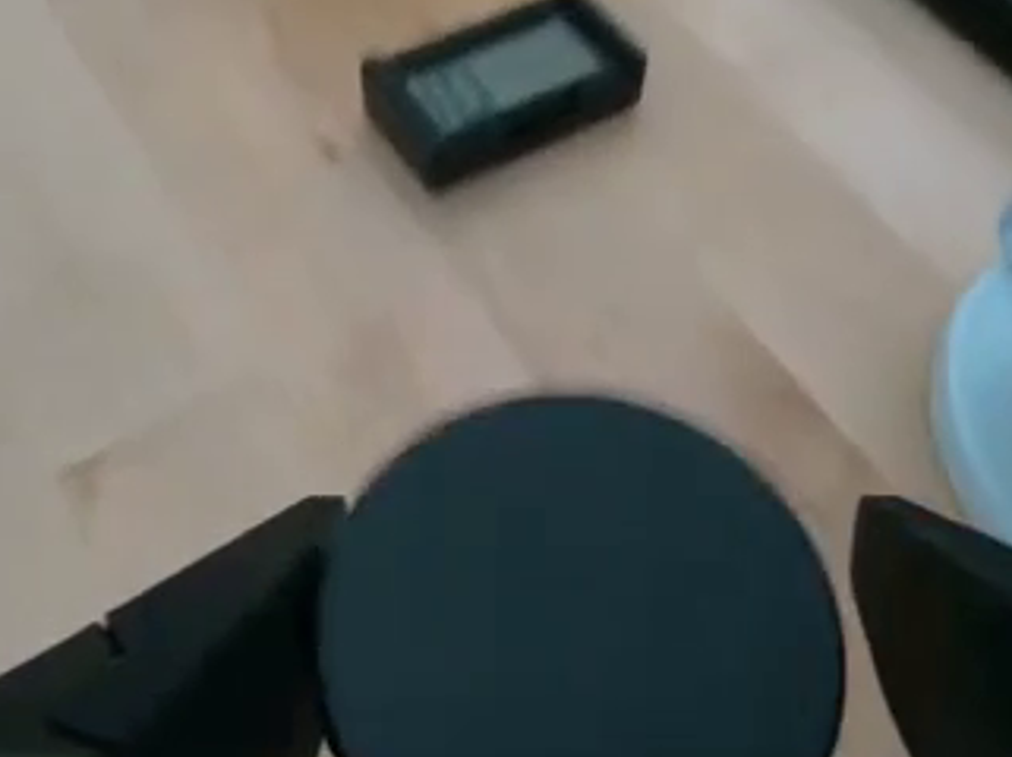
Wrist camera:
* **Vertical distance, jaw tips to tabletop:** 8.7 centimeters
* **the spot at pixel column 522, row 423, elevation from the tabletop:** 10.0 centimeters
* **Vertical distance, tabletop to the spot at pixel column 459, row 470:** 10.0 centimeters
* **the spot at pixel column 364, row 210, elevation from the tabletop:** 0.0 centimeters
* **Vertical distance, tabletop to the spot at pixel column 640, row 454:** 10.0 centimeters
